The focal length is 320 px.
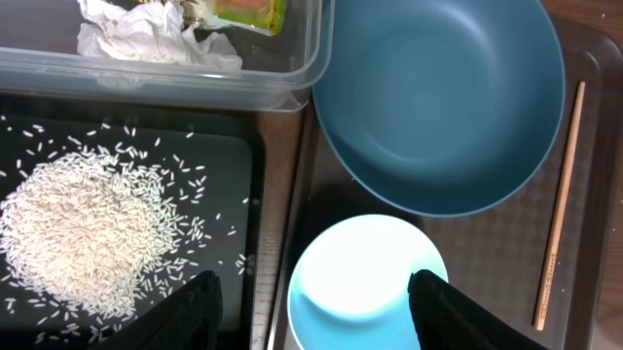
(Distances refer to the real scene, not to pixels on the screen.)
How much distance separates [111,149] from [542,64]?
0.348 meters

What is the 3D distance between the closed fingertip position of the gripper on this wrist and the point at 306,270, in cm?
16.9

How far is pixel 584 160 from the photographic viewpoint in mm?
307

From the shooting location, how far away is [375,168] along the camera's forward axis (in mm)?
267

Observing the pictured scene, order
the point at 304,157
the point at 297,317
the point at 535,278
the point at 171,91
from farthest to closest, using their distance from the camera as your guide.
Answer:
the point at 535,278 → the point at 304,157 → the point at 297,317 → the point at 171,91

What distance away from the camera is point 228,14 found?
0.230 metres

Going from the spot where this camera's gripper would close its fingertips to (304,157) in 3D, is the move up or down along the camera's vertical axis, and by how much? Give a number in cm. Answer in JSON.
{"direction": "up", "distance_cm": 4.9}

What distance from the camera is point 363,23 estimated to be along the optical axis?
10.42 inches

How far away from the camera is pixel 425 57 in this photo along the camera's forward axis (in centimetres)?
27.9

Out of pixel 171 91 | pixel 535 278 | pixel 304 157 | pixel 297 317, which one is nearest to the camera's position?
pixel 171 91

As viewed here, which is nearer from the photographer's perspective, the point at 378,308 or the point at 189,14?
the point at 189,14

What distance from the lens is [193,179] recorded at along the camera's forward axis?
249 millimetres

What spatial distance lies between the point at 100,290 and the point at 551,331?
0.401 metres

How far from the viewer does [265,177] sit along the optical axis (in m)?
0.260

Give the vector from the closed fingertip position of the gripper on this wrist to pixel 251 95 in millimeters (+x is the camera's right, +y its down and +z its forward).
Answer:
(-40, -87, 115)

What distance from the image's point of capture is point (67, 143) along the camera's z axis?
23.4 centimetres

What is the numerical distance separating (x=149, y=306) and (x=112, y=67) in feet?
0.609

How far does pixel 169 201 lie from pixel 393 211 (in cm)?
18.5

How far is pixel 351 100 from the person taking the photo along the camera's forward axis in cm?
26.7

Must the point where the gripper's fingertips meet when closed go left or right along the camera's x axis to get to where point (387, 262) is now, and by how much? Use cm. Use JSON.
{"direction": "right", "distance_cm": 6.5}

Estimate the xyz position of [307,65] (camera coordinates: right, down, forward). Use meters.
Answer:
(-0.003, -0.056, 0.159)

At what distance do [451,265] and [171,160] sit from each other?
0.842 feet

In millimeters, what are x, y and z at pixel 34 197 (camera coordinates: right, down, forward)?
(-203, 16, 228)

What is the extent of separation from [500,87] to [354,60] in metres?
0.133

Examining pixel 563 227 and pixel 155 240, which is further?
pixel 563 227

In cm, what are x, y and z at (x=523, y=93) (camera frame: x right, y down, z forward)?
(17.8, -7.0, 26.7)

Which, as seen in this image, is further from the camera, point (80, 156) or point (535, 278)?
point (535, 278)
